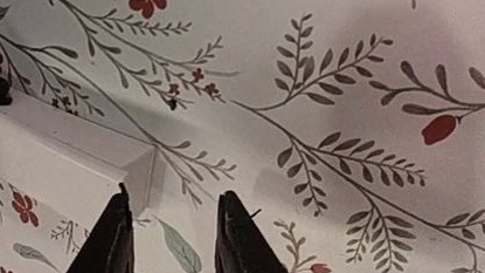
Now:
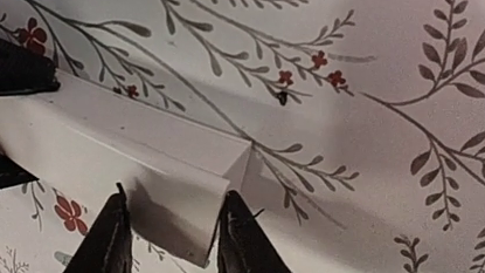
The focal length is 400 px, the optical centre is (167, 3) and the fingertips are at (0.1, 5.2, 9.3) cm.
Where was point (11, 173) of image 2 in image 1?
out of view
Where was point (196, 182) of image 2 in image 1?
[108, 175]
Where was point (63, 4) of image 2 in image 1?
[15, 32]
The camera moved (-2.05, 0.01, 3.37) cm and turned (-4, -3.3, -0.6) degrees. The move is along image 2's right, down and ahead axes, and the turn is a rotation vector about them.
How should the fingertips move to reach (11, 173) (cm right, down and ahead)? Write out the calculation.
In image 1: out of view, so can't triangulate
Depth by eye ≈ 11.9 cm
Right of the camera ≈ -5.3 cm
Down from the camera ≈ 5.7 cm
Offset = (right, down, depth) − fingertips = (-5.3, 5.7, 11.9) − (0.1, 5.2, 9.3) = (-5.4, 0.5, 2.6) cm
Between the fingers? no
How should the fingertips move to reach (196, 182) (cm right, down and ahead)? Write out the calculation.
In image 1: (108, 175)
Lens distortion: too large to triangulate
Depth by eye ≈ 8.4 cm
Right of the camera ≈ 0.7 cm
Down from the camera ≈ 4.0 cm
Offset = (right, down, depth) − fingertips = (0.7, 4.0, 8.4) − (0.1, 5.2, 9.3) = (0.6, -1.2, -0.9) cm
Between the fingers? maybe
